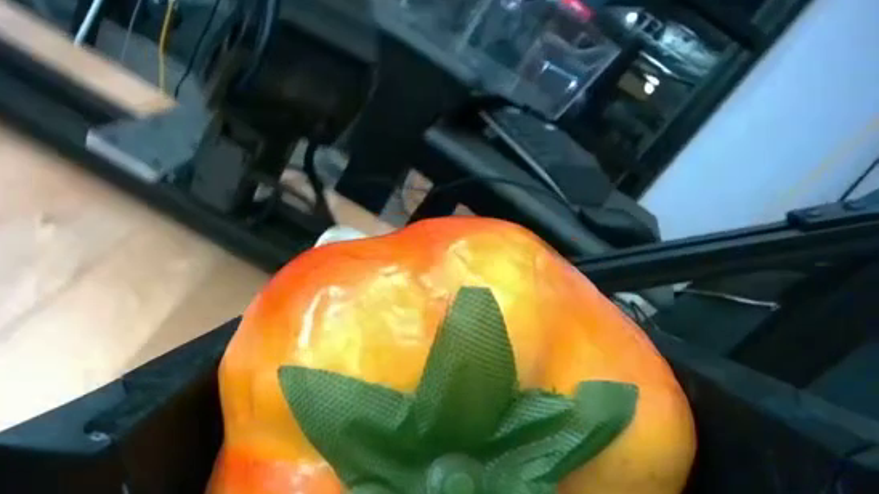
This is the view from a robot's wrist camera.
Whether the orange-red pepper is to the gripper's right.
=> No
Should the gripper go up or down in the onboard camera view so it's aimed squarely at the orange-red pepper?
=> Up
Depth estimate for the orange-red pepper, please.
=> 73 mm
